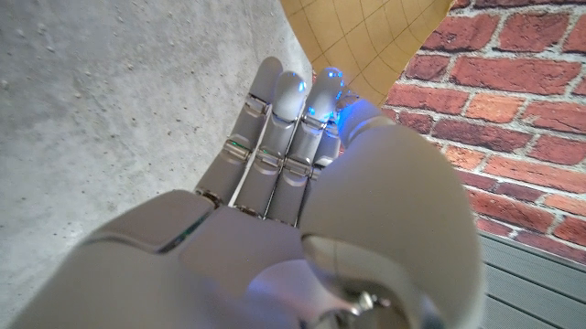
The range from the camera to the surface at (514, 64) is 41 cm.
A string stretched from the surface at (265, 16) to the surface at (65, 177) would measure 51 cm.
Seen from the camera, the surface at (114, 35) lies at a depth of 30 cm.
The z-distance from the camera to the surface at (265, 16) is 52 cm.
